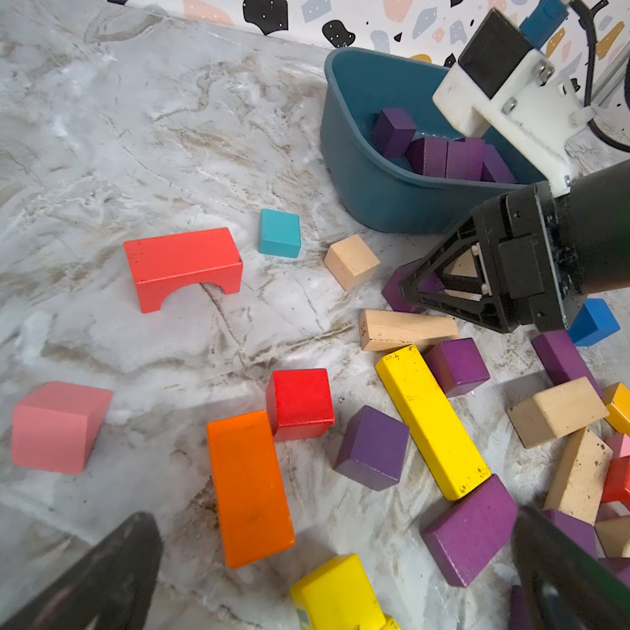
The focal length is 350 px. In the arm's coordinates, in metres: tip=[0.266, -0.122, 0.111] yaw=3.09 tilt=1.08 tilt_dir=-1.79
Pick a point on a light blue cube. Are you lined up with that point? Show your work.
Light blue cube: at (281, 226)
Going straight down, the gripper lands at: (288, 541)
Offset right in the image ≈ -0.018 m
Offset up in the image ≈ 0.181 m
Image right, in the arm's axes = (cos(yaw), sin(yaw)) = (cos(3.09), sin(3.09)) = (-0.999, 0.052)
Image up, in the arm's axes = (-sin(yaw), cos(yaw)) = (-0.052, -0.999)
Move = offset right × image right + offset up × image up = -0.018 × (-0.999, 0.052) + 0.181 × (-0.052, -0.999) = (0.009, -0.182) m
Goal = tip + move = (0.266, -0.122) + (0.009, -0.182) = (0.275, -0.304) m
Length of the move = √(0.009² + (-0.182)²) = 0.182 m
Lined up (within 0.02 m)? 0.182 ≥ 0.02, so no
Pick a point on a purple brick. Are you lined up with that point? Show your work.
Purple brick: at (371, 453)
Going straight down, the gripper lands at: (288, 541)
Offset right in the image ≈ 0.043 m
Offset up in the image ≈ 0.039 m
Image right, in the arm's axes = (cos(yaw), sin(yaw)) = (cos(3.09), sin(3.09)) = (-0.999, 0.052)
Image up, in the arm's axes = (-sin(yaw), cos(yaw)) = (-0.052, -0.999)
Move = offset right × image right + offset up × image up = 0.043 × (-0.999, 0.052) + 0.039 × (-0.052, -0.999) = (-0.045, -0.037) m
Goal = tip + move = (0.266, -0.122) + (-0.045, -0.037) = (0.221, -0.159) m
Length of the move = √((-0.045)² + (-0.037)²) = 0.058 m
Lined up (within 0.02 m)? 0.058 ≥ 0.02, so no
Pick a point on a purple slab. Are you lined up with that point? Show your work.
Purple slab: at (466, 536)
Going straight down, the gripper lands at: (288, 541)
Offset right in the image ≈ 0.100 m
Offset up in the image ≈ 0.005 m
Image right, in the arm's axes = (cos(yaw), sin(yaw)) = (cos(3.09), sin(3.09)) = (-0.999, 0.052)
Image up, in the arm's axes = (-sin(yaw), cos(yaw)) = (-0.052, -0.999)
Move = offset right × image right + offset up × image up = 0.100 × (-0.999, 0.052) + 0.005 × (-0.052, -0.999) = (-0.100, 0.000) m
Goal = tip + move = (0.266, -0.122) + (-0.100, 0.000) = (0.166, -0.122) m
Length of the move = √((-0.100)² + 0.000²) = 0.100 m
Lined up (within 0.02 m)? 0.100 ≥ 0.02, so no
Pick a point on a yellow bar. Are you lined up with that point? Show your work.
Yellow bar: at (459, 469)
Going straight down, the gripper lands at: (288, 541)
Offset right in the image ≈ 0.101 m
Offset up in the image ≈ 0.037 m
Image right, in the arm's axes = (cos(yaw), sin(yaw)) = (cos(3.09), sin(3.09)) = (-0.999, 0.052)
Image up, in the arm's axes = (-sin(yaw), cos(yaw)) = (-0.052, -0.999)
Move = offset right × image right + offset up × image up = 0.101 × (-0.999, 0.052) + 0.037 × (-0.052, -0.999) = (-0.103, -0.032) m
Goal = tip + move = (0.266, -0.122) + (-0.103, -0.032) = (0.163, -0.154) m
Length of the move = √((-0.103)² + (-0.032)²) = 0.108 m
Lined up (within 0.02 m)? 0.108 ≥ 0.02, so no
